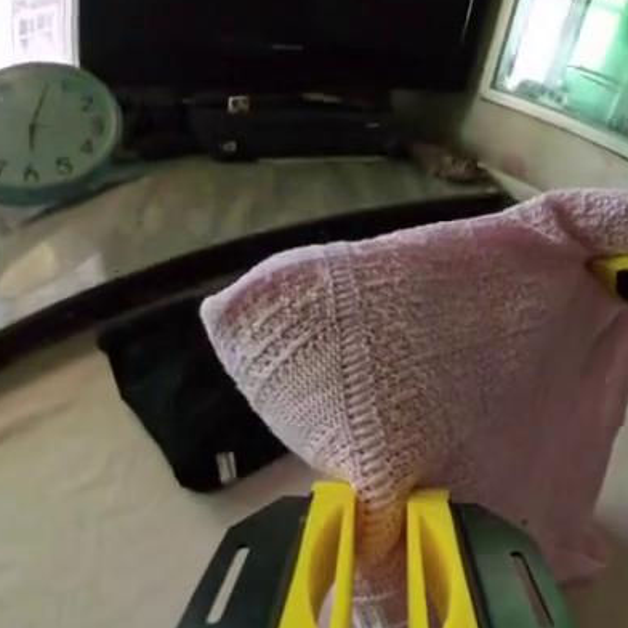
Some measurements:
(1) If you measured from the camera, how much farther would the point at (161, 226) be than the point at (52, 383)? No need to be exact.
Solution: 9 inches behind.
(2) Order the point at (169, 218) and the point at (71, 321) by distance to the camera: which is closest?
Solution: The point at (71, 321) is closer.
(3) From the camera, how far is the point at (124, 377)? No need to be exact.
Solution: That's 19 inches.
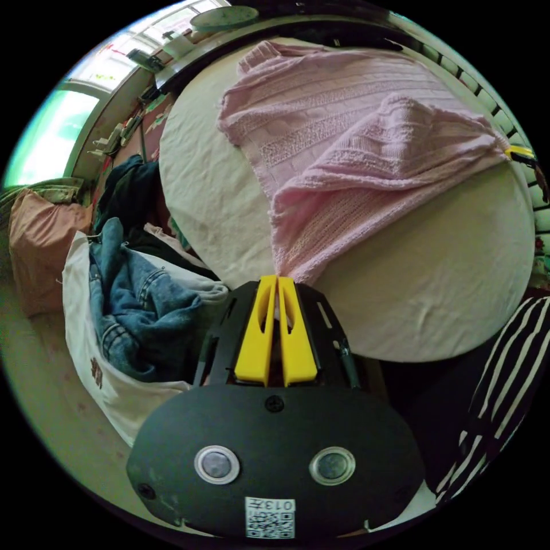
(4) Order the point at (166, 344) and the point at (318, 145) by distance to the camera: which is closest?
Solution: The point at (166, 344) is closer.
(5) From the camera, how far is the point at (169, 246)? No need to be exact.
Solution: That's 10 inches.
